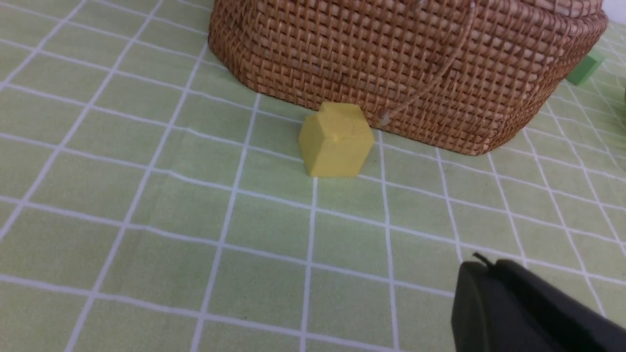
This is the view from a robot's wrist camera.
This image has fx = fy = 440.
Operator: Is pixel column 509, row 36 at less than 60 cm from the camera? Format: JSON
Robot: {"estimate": true}
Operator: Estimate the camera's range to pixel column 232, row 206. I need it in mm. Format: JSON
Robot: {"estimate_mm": 246}
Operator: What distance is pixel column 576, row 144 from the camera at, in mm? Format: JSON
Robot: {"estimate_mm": 444}
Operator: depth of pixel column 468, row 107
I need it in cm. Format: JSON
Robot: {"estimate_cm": 30.2}
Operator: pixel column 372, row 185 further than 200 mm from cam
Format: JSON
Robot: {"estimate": true}
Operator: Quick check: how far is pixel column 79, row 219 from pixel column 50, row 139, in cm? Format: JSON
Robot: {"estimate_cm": 5.7}
